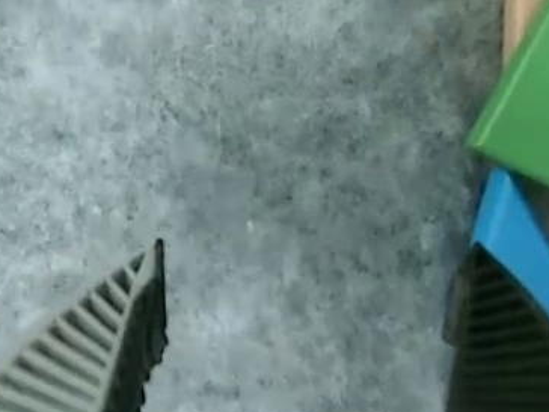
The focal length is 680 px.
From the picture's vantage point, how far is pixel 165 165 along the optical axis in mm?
143

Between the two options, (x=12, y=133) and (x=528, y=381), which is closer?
(x=528, y=381)

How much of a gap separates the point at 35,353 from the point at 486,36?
0.339ft

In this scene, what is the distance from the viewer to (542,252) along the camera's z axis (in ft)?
0.443

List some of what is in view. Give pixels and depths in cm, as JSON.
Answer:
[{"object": "blue triangle", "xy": [539, 281], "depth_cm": 13.6}]

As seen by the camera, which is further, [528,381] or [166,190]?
[166,190]

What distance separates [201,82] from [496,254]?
0.067 metres

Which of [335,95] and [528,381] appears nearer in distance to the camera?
[528,381]

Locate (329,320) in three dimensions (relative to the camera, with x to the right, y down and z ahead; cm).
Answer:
(1.2, 2.4, 14.9)

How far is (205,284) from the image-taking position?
14.7 centimetres

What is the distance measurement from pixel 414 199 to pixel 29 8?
3.53 inches

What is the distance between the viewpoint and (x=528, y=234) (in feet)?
0.441

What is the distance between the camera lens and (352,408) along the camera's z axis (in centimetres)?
15.2

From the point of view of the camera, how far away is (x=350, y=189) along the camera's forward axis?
14.4 centimetres

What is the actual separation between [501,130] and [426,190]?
0.022 meters

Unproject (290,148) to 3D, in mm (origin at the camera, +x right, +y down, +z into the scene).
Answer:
(3, -12, 142)

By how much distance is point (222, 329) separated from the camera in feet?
0.488

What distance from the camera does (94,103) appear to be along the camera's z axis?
0.462ft
